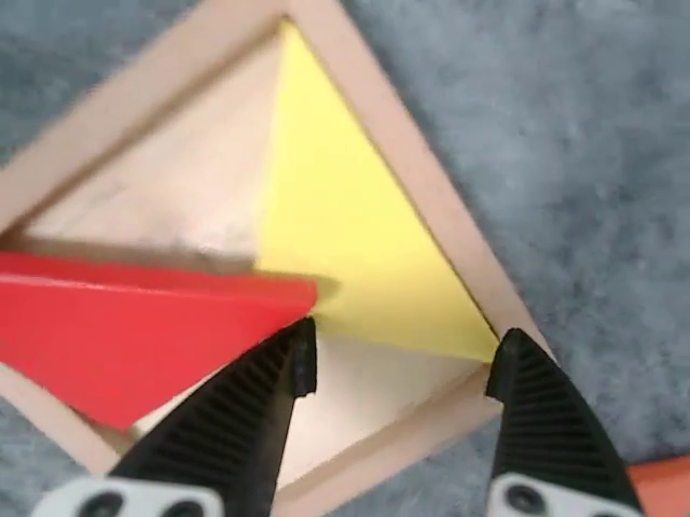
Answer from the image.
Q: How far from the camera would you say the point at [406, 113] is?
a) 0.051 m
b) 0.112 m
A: b)
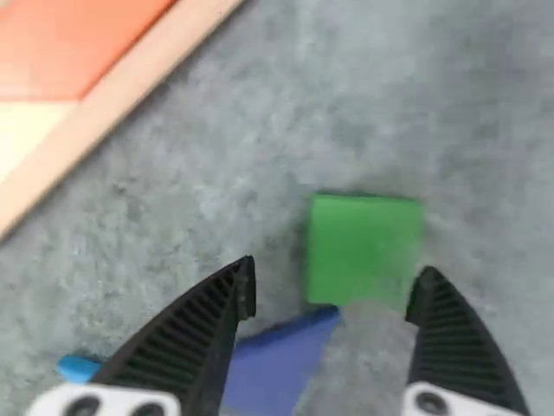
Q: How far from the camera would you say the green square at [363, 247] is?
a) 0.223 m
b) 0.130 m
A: b)
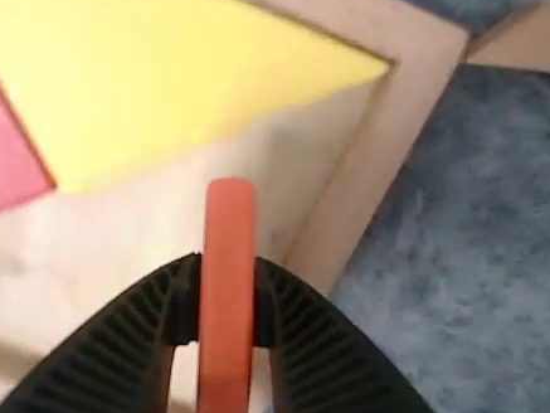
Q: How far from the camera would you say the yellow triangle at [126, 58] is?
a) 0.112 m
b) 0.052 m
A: a)
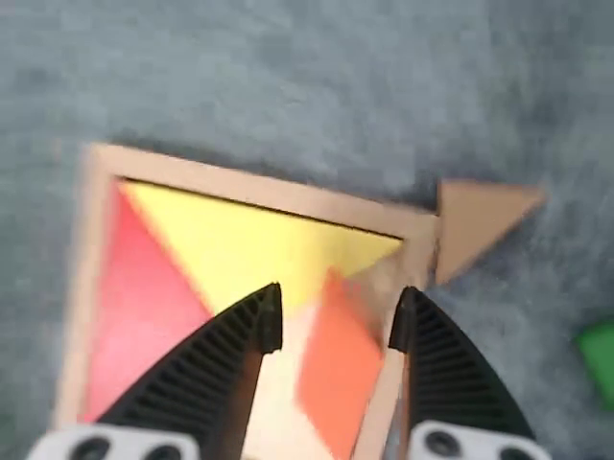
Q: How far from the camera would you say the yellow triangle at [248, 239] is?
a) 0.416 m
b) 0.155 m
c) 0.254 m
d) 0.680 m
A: b)
